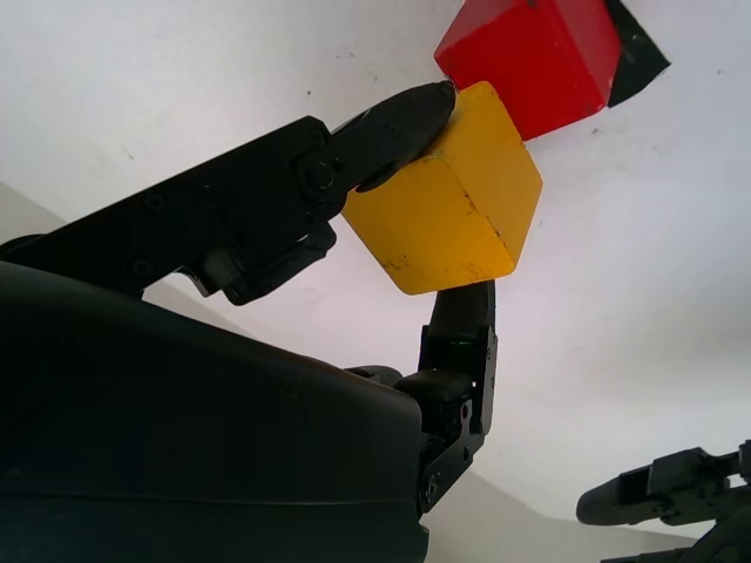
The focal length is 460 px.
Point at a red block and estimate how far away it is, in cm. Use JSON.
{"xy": [548, 53], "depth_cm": 14.9}
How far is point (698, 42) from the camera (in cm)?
17.7
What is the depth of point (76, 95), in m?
0.356
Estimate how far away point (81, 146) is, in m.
0.415
